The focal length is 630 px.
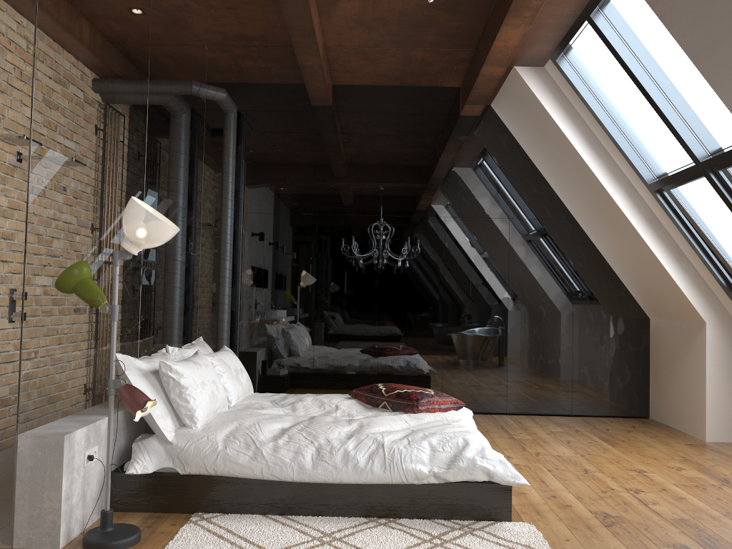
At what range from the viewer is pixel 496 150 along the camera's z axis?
6.56 meters

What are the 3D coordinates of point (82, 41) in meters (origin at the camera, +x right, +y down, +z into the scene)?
(-1.49, -1.22, 3.32)

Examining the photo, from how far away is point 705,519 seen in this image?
3.38 m

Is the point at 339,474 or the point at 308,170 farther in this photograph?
the point at 308,170

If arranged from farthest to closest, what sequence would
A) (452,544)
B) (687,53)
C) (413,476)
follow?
(687,53) > (413,476) > (452,544)

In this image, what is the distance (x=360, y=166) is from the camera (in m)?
6.57

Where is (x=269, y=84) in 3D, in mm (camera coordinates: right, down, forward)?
(-1012, -1982, 6620)

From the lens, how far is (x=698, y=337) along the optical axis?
18.0 feet

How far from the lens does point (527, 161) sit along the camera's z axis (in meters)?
6.55

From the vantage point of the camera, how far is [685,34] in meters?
3.37

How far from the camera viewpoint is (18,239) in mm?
4648

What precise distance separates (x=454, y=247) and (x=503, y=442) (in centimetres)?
215

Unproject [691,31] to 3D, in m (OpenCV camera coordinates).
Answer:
(1.70, -1.27, 3.31)

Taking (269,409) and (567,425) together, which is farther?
(567,425)

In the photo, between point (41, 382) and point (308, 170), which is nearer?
point (41, 382)

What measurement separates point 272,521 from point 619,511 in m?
1.88

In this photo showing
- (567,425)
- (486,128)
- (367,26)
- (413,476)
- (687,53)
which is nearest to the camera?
(413,476)

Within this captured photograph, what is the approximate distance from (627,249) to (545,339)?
1247mm

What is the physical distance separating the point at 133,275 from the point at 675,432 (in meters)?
4.81

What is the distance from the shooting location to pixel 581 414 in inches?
254

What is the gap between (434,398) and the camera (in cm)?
419

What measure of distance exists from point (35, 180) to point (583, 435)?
15.2ft

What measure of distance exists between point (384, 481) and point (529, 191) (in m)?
4.13
